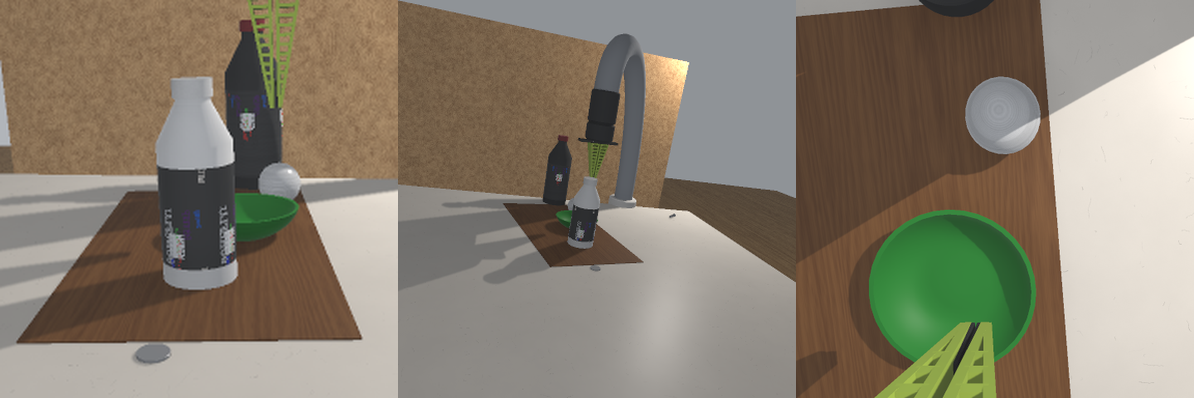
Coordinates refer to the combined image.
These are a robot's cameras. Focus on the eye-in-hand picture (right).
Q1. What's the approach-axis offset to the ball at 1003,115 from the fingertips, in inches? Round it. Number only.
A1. 3

